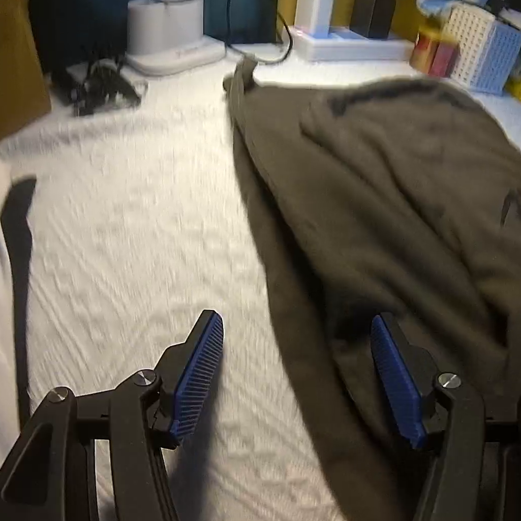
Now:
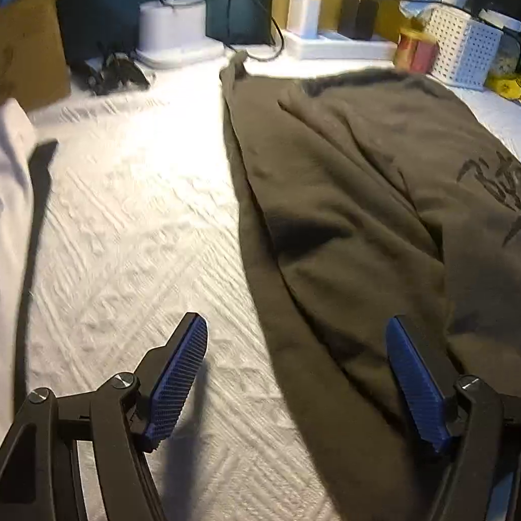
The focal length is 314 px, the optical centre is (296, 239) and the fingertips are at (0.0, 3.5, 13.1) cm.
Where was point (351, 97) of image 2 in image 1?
[380, 116]
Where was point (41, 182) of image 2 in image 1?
[20, 240]
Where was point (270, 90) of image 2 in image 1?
[289, 110]
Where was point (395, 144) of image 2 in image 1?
[436, 181]
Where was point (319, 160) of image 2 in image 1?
[359, 213]
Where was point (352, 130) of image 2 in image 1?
[388, 163]
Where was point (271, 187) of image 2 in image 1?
[306, 249]
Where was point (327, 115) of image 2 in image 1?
[358, 143]
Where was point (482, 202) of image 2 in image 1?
out of view
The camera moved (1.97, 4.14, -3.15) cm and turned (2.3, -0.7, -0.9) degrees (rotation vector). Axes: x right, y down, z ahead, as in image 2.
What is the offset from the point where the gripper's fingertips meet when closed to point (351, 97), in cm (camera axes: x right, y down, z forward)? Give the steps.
Same point in image 1: (380, 116)
Lens distortion: noticeable, but triangulation still works here
With the camera's turn undone = (380, 116) rotated by (-2.3, 0.7, 0.9) degrees = (385, 131)
Disparity in x = 385 − 351 = 34 px
Pixels from centre = 385 − 296 = 89 px
Depth = (focal length × move right − pixels from centre × move ahead) ÷ disparity = (314 × 1.97 − 89 × (-3.15)) ÷ 34 = (618.58 − (-280.35)) ÷ 34 = 898.93 ÷ 34 = 26.4 cm
Right of the camera ≈ 5.0 cm
Down from the camera ≈ -13.1 cm
From the fingertips = (right, down, depth) − fingertips = (5.0, -13.1, 26.4) − (0.0, 3.5, 13.1) = (5.0, -16.6, 13.3) cm
If I closed now, would that point be between the fingertips? no
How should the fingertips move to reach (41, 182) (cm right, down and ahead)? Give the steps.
Same point in image 1: (20, 240)
Lens distortion: too large to triangulate
Depth by eye ≈ 16.0 cm
Right of the camera ≈ -17.6 cm
Down from the camera ≈ -3.9 cm
From the fingertips = (right, down, depth) − fingertips = (-17.6, -3.9, 16.0) − (0.0, 3.5, 13.1) = (-17.6, -7.4, 2.9) cm
If I closed now, would that point be between the fingertips? no
